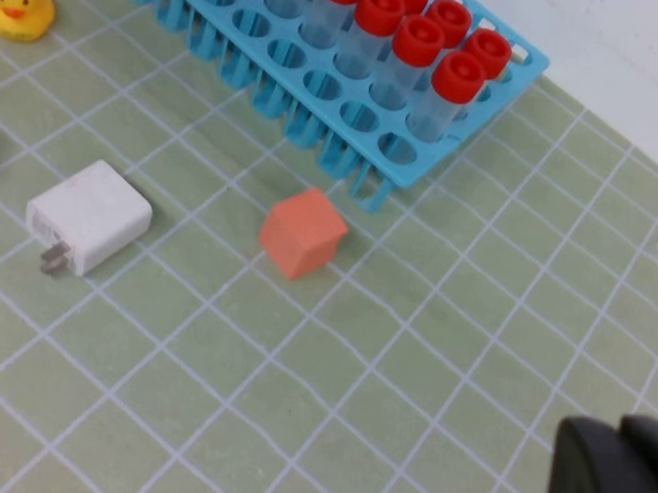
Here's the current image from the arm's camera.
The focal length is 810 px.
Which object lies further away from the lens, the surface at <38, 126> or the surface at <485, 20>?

The surface at <485, 20>

